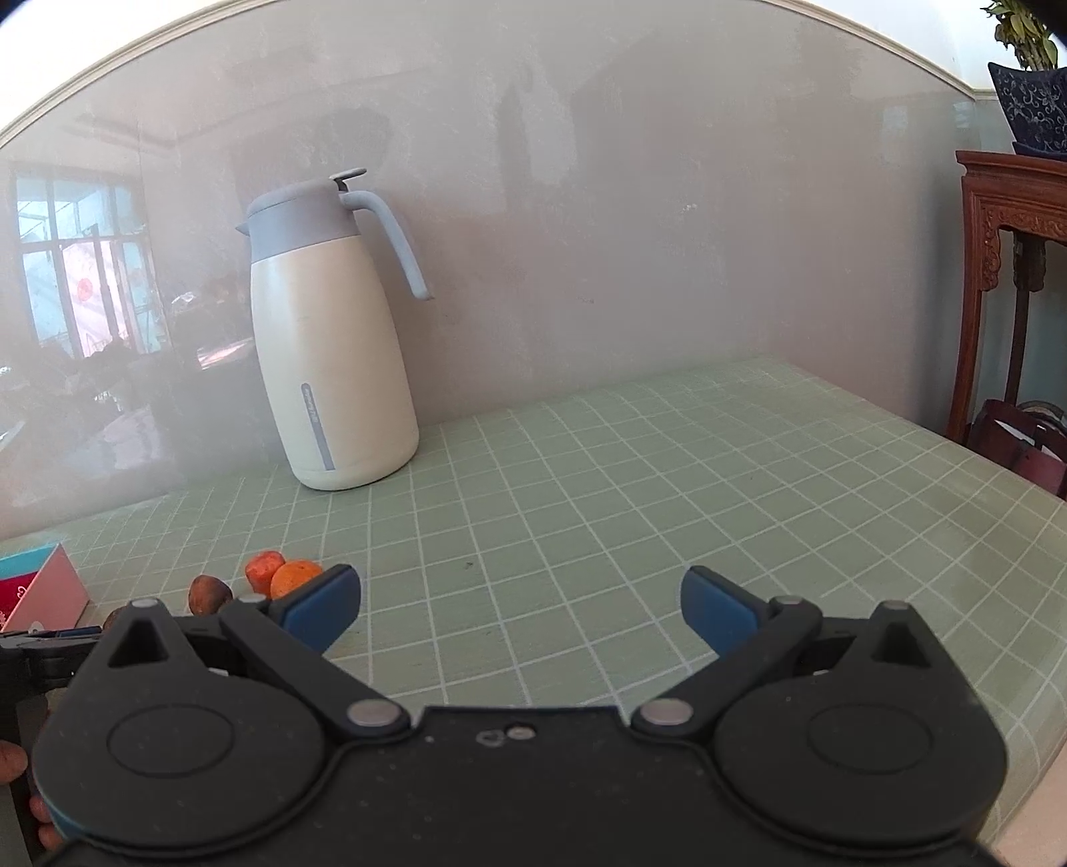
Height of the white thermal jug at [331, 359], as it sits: 251 mm.
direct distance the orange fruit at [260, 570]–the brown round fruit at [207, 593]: 41 mm.
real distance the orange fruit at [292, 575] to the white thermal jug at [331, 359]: 189 mm.
